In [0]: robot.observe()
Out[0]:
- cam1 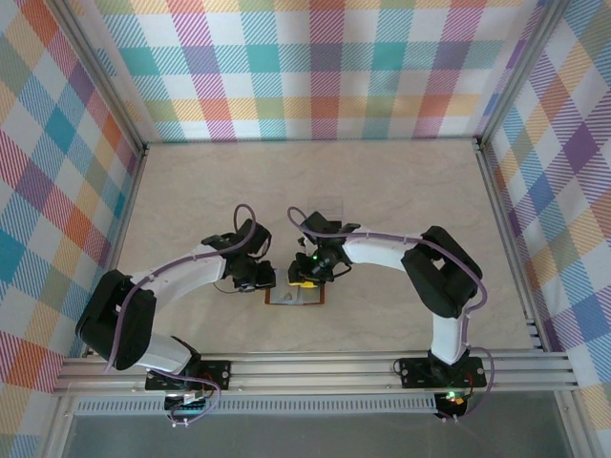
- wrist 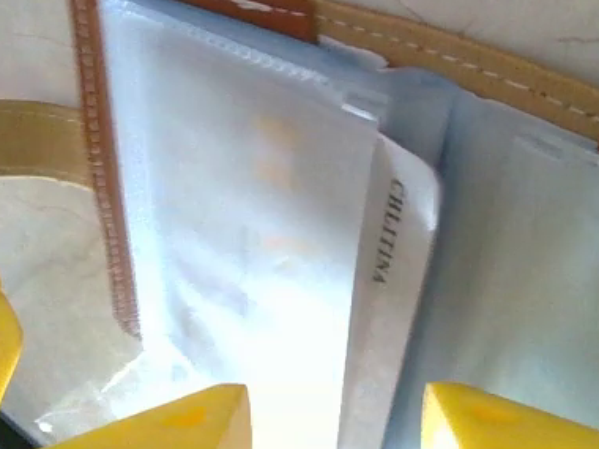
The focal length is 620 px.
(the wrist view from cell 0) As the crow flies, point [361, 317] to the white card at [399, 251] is 0.016 metres.
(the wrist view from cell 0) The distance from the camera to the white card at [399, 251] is 0.089 metres.
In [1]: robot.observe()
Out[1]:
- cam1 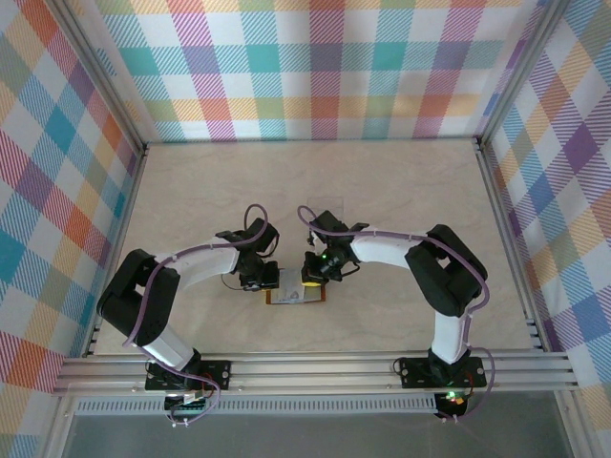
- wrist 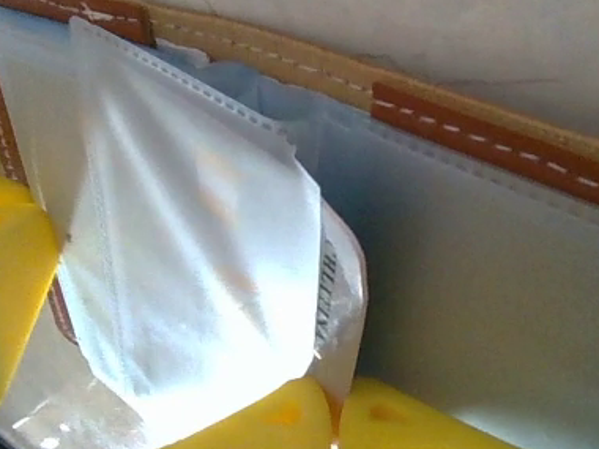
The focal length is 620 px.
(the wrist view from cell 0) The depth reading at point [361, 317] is 0.099 metres.
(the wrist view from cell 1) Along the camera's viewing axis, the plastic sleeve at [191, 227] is 0.106 metres out.
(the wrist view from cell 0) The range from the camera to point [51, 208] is 0.178 metres.
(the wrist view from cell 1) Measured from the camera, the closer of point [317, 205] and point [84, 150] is point [317, 205].
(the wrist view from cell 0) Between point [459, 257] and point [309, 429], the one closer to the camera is point [459, 257].
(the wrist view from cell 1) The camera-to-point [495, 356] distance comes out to 0.085 metres.
